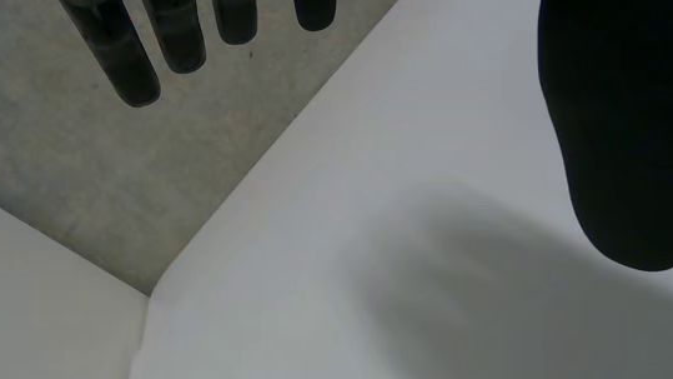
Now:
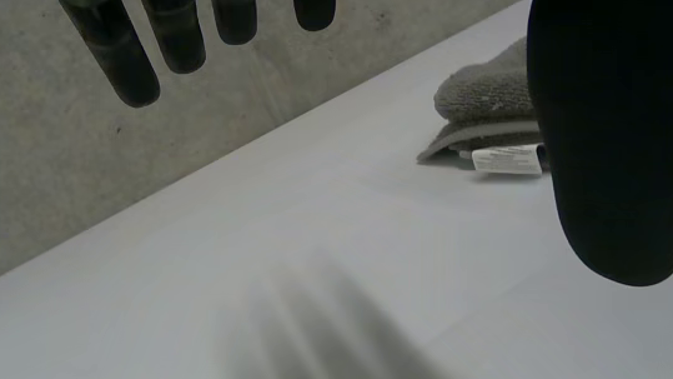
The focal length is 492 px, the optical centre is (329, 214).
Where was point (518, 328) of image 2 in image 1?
out of view
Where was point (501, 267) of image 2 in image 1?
out of view
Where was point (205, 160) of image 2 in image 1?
[341, 56]
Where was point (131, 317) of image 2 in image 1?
[360, 200]
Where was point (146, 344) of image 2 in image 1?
[397, 212]
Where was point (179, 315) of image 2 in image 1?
[417, 175]
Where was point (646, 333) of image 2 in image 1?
out of view
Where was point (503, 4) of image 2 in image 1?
out of view
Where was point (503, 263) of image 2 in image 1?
out of view
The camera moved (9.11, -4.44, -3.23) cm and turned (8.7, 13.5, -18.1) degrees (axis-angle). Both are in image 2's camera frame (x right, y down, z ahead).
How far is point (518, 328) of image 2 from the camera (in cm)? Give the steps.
Match in image 1: out of view, so can't triangulate
Depth by eye ~ 22.8 cm
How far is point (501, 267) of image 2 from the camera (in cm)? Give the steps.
Match in image 1: out of view, so can't triangulate
Depth by eye ~ 26.9 cm
